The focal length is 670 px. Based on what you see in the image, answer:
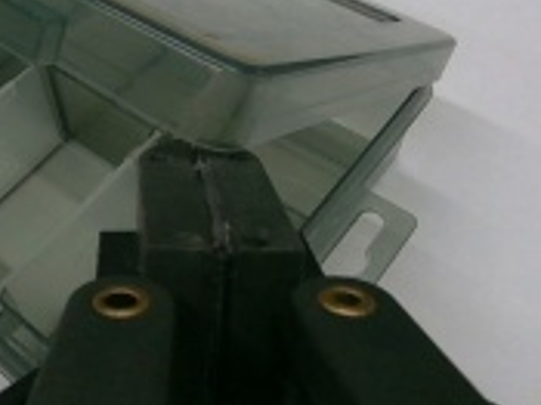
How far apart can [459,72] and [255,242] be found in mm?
201

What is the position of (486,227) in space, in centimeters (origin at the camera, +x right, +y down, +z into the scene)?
(6.5, 0.7, 22.6)

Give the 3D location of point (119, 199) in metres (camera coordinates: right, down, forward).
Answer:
(-0.040, -0.001, 0.175)

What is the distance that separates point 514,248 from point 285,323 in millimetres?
161

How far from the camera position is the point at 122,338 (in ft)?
0.215

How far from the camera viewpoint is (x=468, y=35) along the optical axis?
27.2 centimetres

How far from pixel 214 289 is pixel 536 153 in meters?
0.189

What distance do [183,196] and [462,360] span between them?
137 millimetres

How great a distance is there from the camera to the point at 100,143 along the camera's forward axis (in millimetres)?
225

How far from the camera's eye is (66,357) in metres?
0.062

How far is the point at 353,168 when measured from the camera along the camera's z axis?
18.5cm

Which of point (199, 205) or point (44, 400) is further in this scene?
point (199, 205)

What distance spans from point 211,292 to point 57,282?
0.096 metres

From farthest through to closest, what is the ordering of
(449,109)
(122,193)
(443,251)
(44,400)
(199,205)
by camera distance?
(449,109) > (443,251) > (122,193) > (199,205) > (44,400)

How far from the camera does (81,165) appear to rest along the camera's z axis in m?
0.226

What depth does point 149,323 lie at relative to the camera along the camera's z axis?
0.068m

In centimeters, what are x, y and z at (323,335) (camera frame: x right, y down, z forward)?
(0.5, 1.3, 7.1)

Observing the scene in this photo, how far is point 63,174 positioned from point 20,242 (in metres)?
0.029

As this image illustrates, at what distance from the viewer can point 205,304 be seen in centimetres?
7.9

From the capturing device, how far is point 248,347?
8.0 centimetres

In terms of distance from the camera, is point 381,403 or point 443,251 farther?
point 443,251

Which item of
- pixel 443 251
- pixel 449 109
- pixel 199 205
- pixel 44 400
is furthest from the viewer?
pixel 449 109

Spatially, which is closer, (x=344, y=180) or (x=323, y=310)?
(x=323, y=310)
